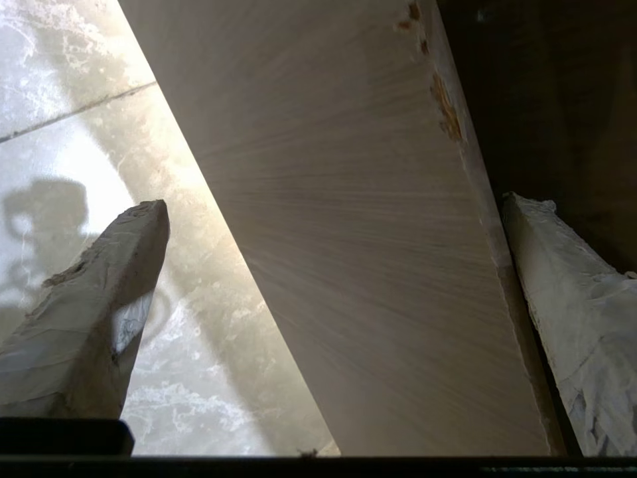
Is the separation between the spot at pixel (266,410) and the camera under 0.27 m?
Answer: nope
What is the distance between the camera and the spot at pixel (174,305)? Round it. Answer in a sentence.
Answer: Measured from the camera, the spot at pixel (174,305) is 0.52 m away.
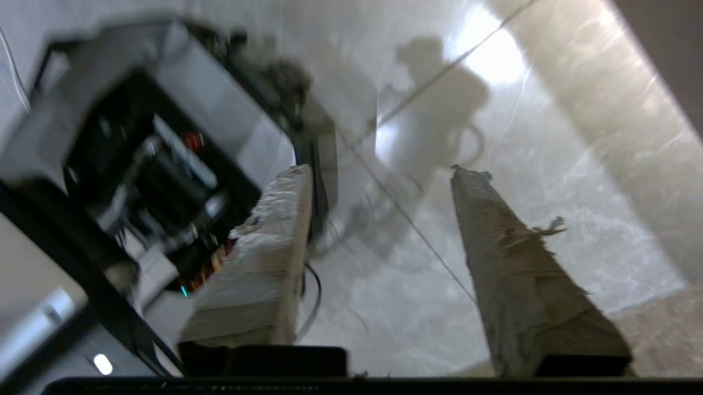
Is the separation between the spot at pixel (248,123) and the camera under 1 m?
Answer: yep
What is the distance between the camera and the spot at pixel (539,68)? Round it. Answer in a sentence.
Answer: Measured from the camera, the spot at pixel (539,68) is 0.57 m away.
